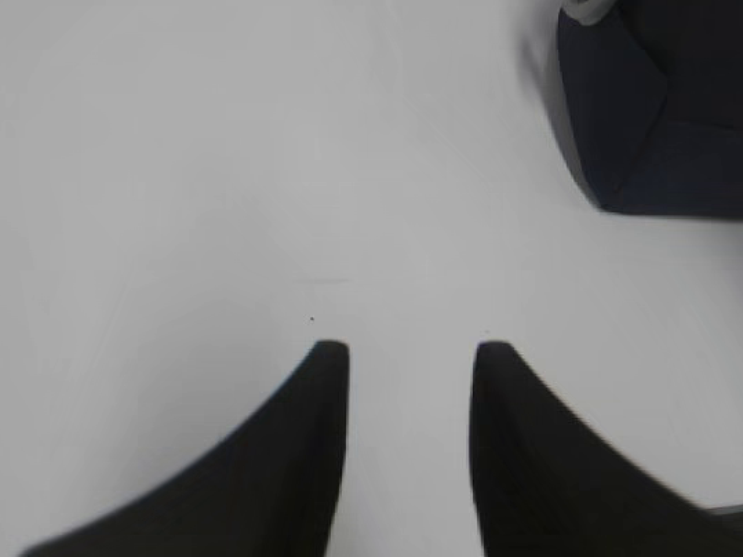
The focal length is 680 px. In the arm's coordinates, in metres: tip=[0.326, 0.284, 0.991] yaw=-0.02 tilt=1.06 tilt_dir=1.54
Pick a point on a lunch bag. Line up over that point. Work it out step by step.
Lunch bag: pixel (692, 71)
Going straight down, the gripper lands: below the picture
Gap right in the picture: about 0.165 m
Gap up in the picture: about 0.268 m
Picture right, in the arm's axes = (cos(yaw), sin(yaw)) = (cos(-0.02), sin(-0.02)) = (1.000, -0.020)
Picture up, in the arm's axes = (-sin(yaw), cos(yaw)) = (0.020, 1.000)
Move = gap right * picture right + gap up * picture up = 0.165 * (1.000, -0.020) + 0.268 * (0.020, 1.000) = (0.170, 0.265) m
Goal = tip + move = (0.326, 0.284) + (0.170, 0.265) = (0.496, 0.549) m
Length of the move = sqrt(0.170^2 + 0.265^2) = 0.315 m
Lined up before the move (within 0.02 m)? 0.315 >= 0.02, so no
